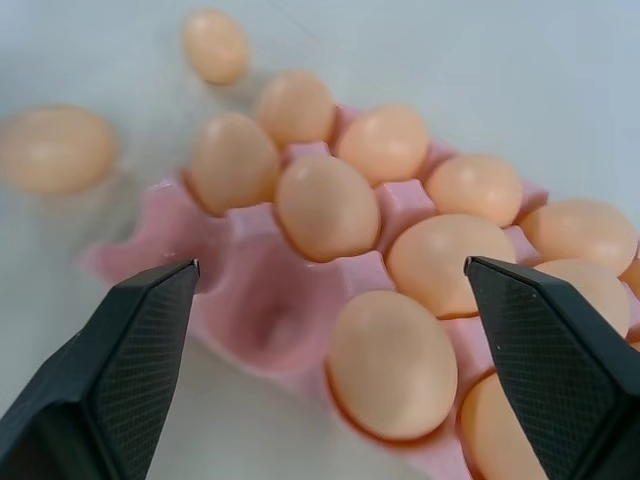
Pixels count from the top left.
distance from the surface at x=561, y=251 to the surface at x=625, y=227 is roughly one inch
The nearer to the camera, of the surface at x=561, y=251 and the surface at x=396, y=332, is the surface at x=396, y=332.
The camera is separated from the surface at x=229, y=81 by nine inches.
